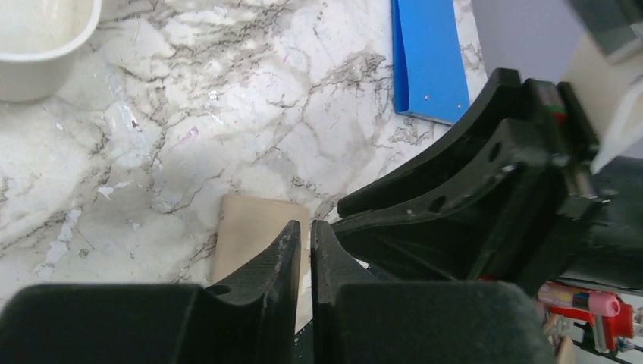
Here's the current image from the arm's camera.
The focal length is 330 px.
[request] If you measured from the camera, how much farther would the spot at (615,341) be than the spot at (616,249), in mm? Reply in plain English.
[reply] The front-to-back separation from the spot at (616,249) back to the spot at (615,341) is 1004 millimetres.
[request] The spot at (584,155) vs the spot at (114,246): is the first one farther from the camera?
[reply] no
[request] How far from the camera would you say the spot at (483,203) is, in mm? Reply in plain English.
[reply] The camera sees the spot at (483,203) at a depth of 131 millimetres.
